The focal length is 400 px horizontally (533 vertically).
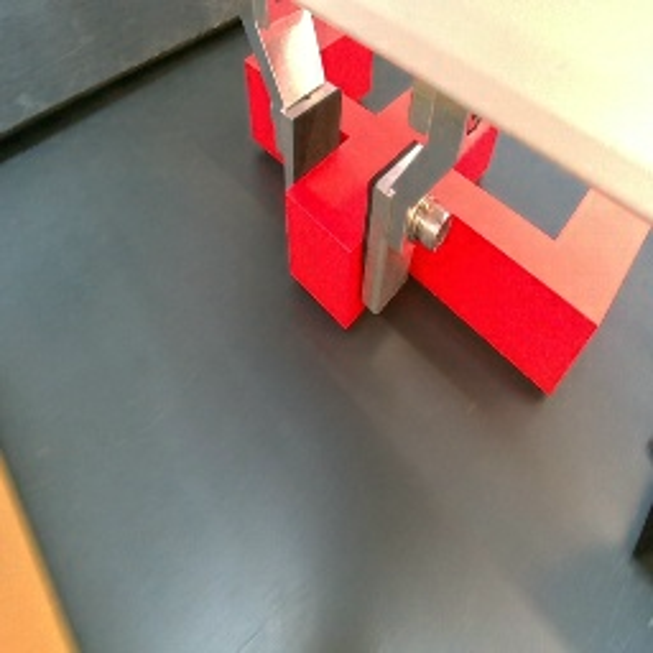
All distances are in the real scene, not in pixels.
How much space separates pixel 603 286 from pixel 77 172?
0.225 meters

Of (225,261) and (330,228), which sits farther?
(225,261)

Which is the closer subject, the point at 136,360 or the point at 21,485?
the point at 21,485

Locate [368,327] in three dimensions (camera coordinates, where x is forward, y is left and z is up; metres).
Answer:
(0.149, -0.019, 0.000)

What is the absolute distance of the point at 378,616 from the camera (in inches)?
4.18

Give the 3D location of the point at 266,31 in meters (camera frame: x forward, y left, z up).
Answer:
(0.128, 0.017, 0.072)

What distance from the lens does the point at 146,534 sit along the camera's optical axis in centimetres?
11.6

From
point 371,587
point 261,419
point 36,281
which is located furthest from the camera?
point 36,281

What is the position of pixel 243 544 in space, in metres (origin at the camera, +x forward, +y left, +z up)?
(0.115, 0.022, -0.047)

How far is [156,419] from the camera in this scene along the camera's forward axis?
133 mm

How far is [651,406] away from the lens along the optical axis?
134 millimetres

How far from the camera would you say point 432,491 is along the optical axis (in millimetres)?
121

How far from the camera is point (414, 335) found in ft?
0.485

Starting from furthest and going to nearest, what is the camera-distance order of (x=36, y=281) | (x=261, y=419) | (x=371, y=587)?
(x=36, y=281)
(x=261, y=419)
(x=371, y=587)

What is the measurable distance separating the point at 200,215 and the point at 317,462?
102 mm

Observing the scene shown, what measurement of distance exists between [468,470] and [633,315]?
87 millimetres

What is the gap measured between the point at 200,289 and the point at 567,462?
13.7cm

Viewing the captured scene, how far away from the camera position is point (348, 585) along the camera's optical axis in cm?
11.0

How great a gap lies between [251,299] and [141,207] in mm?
68

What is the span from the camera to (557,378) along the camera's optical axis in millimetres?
138

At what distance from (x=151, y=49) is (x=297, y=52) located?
0.438 feet

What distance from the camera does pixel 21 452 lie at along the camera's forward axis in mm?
128

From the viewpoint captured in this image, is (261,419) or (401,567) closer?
(401,567)
